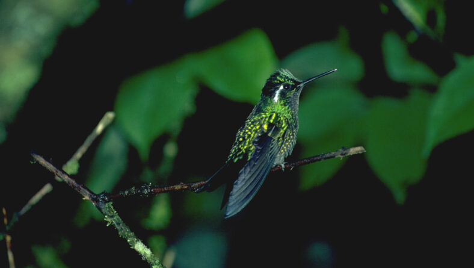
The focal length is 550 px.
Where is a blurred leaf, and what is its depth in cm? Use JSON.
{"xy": [397, 140], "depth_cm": 33.4}
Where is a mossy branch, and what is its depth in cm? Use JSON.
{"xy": [199, 184], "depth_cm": 26.9}
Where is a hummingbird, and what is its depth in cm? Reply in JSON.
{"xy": [261, 141], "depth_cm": 32.5}
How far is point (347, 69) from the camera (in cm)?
37.8
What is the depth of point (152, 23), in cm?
34.6
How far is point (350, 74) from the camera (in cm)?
37.8
